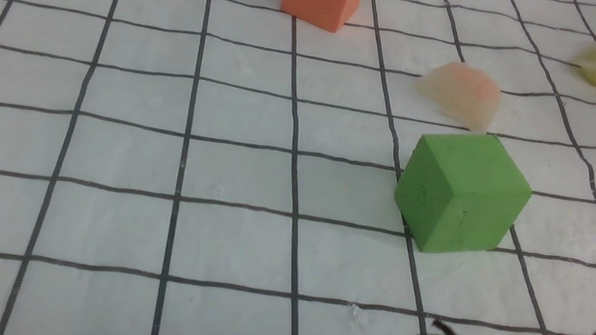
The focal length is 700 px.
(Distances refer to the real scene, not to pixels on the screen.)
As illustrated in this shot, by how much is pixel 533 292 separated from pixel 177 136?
0.17 metres

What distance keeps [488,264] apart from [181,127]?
146 millimetres

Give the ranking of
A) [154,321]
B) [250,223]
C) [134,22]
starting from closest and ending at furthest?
[154,321] → [250,223] → [134,22]

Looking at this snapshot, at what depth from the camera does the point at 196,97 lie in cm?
33.3

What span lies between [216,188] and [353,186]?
63 millimetres

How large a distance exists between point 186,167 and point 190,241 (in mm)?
41

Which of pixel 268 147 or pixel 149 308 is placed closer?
pixel 149 308

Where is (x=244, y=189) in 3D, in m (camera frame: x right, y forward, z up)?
(-0.023, 0.295, -0.009)

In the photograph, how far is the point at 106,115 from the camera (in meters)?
0.31

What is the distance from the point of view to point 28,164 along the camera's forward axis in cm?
27.5

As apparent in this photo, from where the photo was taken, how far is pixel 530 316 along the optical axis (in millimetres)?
286

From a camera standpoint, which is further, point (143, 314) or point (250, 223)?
point (250, 223)

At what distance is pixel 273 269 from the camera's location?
0.27 meters

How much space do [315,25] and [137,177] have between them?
163mm

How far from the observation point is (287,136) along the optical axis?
0.33 metres

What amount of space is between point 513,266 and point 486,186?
0.05 metres

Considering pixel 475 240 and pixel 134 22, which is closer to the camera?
pixel 475 240

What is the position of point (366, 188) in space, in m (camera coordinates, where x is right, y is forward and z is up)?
(0.030, 0.315, -0.009)

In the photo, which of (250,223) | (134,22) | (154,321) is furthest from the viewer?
(134,22)

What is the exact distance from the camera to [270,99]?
34.6cm

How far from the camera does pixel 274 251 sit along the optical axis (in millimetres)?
274

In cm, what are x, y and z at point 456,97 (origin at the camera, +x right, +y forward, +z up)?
(8.2, 37.7, 3.6)

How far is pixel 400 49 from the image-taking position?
414mm
